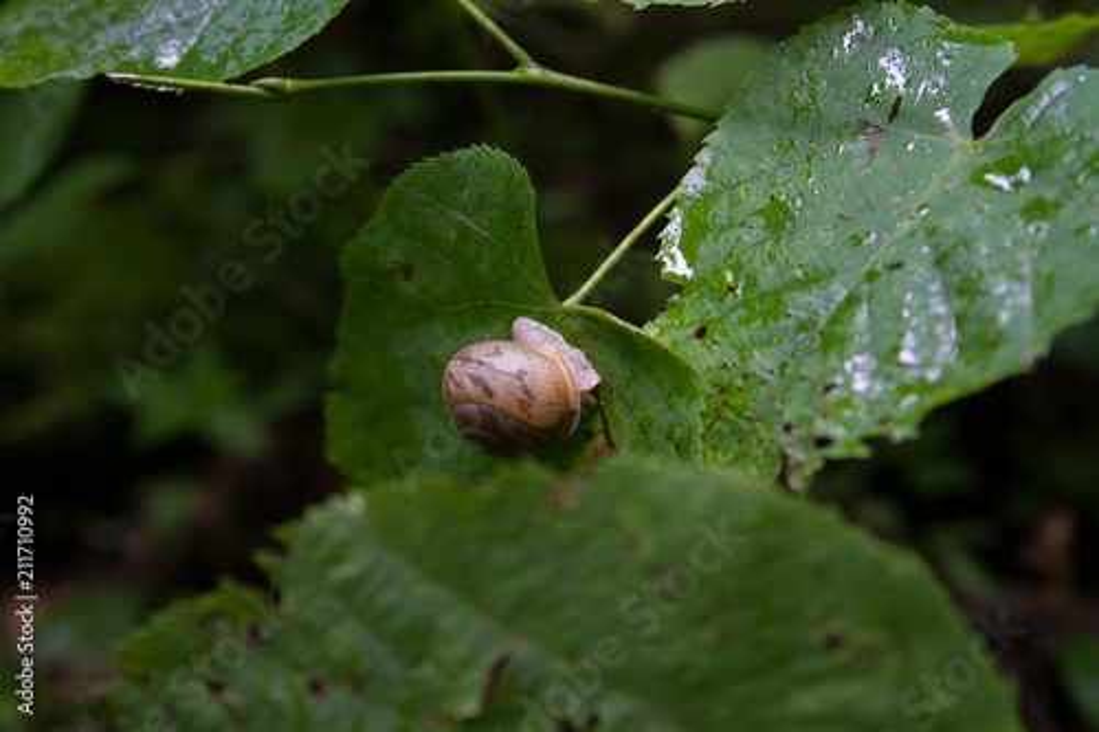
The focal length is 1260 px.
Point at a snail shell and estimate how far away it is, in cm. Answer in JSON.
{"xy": [519, 390], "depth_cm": 20.1}
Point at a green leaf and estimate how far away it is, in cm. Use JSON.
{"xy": [464, 300], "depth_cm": 20.9}
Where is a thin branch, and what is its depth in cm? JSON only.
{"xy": [623, 247], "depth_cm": 20.0}
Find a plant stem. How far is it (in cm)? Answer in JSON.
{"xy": [423, 75], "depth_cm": 21.4}
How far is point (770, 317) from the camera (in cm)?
17.8
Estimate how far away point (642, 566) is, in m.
0.15
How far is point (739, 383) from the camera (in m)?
0.18
